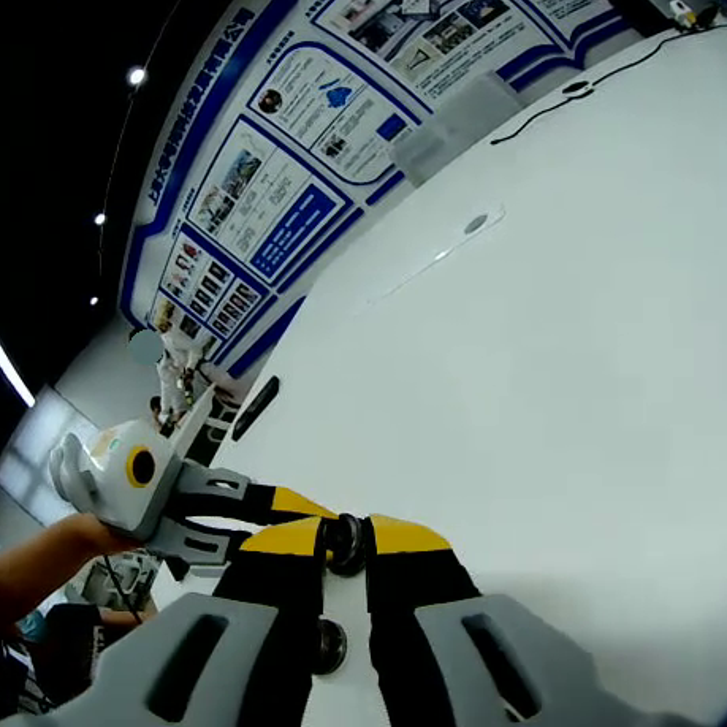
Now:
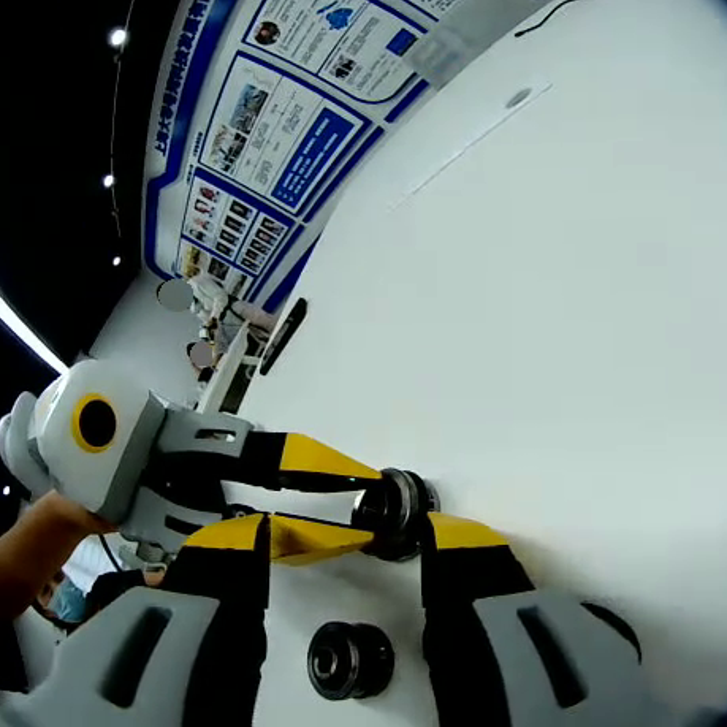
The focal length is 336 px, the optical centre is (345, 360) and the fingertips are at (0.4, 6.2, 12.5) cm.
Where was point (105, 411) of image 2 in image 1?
[149, 459]
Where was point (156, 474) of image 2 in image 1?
[174, 508]
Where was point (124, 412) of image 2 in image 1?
[159, 461]
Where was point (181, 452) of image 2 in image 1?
[196, 493]
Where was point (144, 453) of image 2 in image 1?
[167, 492]
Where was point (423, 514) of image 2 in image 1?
[368, 537]
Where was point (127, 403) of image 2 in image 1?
[161, 454]
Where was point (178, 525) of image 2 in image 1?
[196, 544]
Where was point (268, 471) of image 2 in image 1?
[261, 511]
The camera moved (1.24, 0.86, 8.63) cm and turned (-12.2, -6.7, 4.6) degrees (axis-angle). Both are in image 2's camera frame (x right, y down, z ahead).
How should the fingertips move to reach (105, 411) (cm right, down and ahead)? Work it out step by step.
Match in image 1: (149, 459)
Lens distortion: too large to triangulate
Estimated depth: about 13.1 cm
Right of the camera: about -11.6 cm
Down from the camera: about 2.4 cm
Offset = (right, down, depth) - fingertips = (-11.6, 2.4, 13.1) - (0.4, 6.2, 12.5) = (-12.0, -3.8, 0.6) cm
If I closed now, would that point be between the fingertips? no
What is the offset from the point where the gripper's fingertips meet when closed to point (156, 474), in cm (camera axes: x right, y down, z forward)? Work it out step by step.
Match in image 1: (174, 508)
Lens distortion: large, but it mostly cancels out here
Without the rotation = (174, 508) rotated by (12.2, 6.7, -4.6) degrees = (239, 434)
Disparity in x = 239 - 156 = 83 px
Pixels from centre = 239 - 345 = -106 px
Depth = (focal length * move right - pixels from centre * move ahead) / disparity = (336 * 1.24 - (-106) * 8.63) / 83 = (416.64 - (-914.78)) / 83 = 1331.42 / 83 = 16.0 cm
Right of the camera: about -10.7 cm
Down from the camera: about 6.4 cm
Offset = (right, down, depth) - fingertips = (-10.7, 6.4, 16.0) - (0.4, 6.2, 12.5) = (-11.1, 0.2, 3.5) cm
If I closed now, would that point be between the fingertips? no
